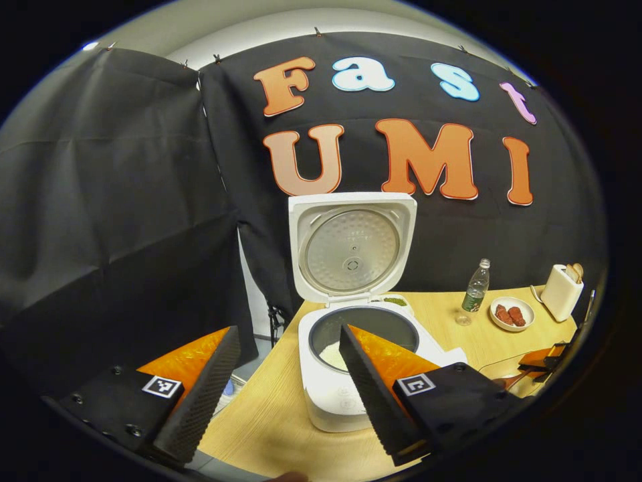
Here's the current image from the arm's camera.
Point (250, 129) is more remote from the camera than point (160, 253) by 31.8 cm.
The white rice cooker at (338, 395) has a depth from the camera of 20.1 cm.
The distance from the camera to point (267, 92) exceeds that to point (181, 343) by 13.7 cm.
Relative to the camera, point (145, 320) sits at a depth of 41.9 cm.
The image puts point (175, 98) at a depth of 56.9 cm.
